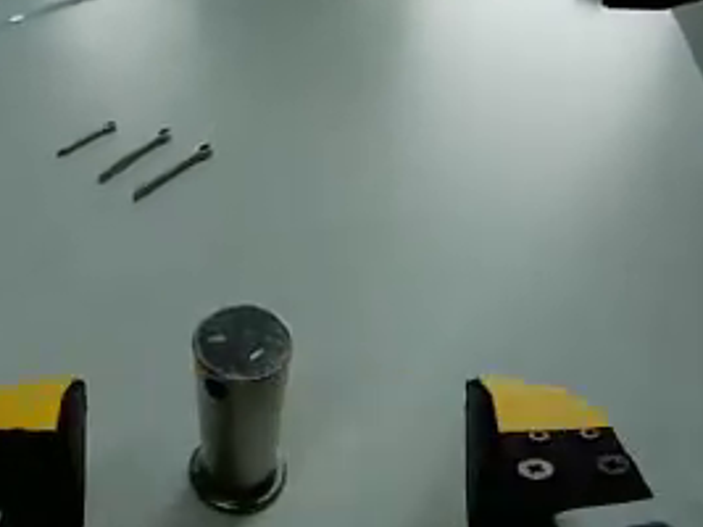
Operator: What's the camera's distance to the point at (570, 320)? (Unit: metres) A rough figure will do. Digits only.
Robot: 0.22
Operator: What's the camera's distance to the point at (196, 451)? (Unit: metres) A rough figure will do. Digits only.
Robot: 0.15
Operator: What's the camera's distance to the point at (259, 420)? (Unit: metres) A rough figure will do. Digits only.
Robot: 0.12
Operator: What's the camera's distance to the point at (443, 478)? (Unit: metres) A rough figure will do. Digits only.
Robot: 0.16
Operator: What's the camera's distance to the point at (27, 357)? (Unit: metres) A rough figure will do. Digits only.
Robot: 0.16
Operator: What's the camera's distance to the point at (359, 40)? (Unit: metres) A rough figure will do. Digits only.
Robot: 0.42
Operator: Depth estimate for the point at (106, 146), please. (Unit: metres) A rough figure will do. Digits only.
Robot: 0.26
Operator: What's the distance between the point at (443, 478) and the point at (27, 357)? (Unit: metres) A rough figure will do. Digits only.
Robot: 0.14
